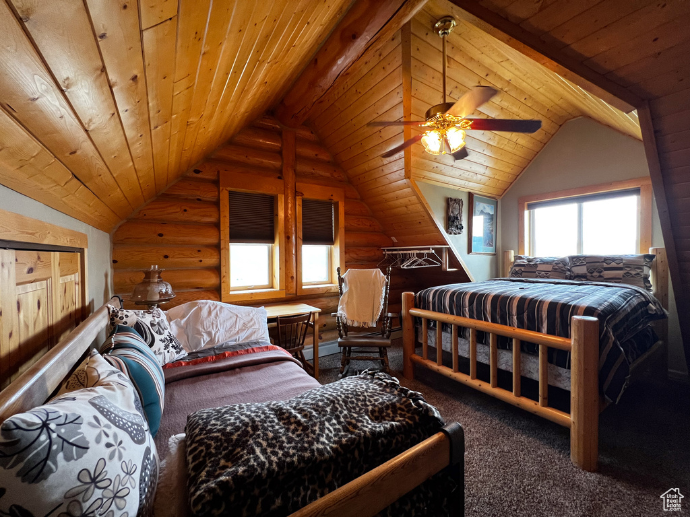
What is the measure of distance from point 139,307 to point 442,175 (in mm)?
3595

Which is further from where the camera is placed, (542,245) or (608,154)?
(542,245)

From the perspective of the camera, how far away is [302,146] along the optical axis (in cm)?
367

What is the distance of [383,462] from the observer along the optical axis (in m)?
0.79

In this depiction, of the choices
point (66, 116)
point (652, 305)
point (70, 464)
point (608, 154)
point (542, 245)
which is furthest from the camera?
point (542, 245)

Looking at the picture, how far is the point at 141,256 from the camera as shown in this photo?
9.16 ft

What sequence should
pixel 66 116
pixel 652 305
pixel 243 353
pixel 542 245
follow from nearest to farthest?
pixel 66 116 → pixel 243 353 → pixel 652 305 → pixel 542 245

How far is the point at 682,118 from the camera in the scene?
5.97ft

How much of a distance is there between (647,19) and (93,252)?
3.62m

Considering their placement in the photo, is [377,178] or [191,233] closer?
[191,233]

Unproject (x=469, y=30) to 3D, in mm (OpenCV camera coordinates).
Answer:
(1040, -1907, 2418)

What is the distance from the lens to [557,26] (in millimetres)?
1691

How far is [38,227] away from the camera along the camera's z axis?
1149 millimetres

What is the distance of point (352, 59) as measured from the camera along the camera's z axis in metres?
2.34

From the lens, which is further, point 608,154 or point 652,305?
point 608,154

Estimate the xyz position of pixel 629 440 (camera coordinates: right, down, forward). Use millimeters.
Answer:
(1903, 1221, 1938)

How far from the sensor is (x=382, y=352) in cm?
308

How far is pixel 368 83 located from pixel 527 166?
2.76 meters

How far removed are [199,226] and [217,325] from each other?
129 centimetres

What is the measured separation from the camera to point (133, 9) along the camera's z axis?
28.1 inches

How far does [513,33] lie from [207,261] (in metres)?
3.20

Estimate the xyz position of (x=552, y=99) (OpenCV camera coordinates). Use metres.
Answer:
(2.38, -1.81, 3.31)

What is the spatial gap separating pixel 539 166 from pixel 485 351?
3.05 meters
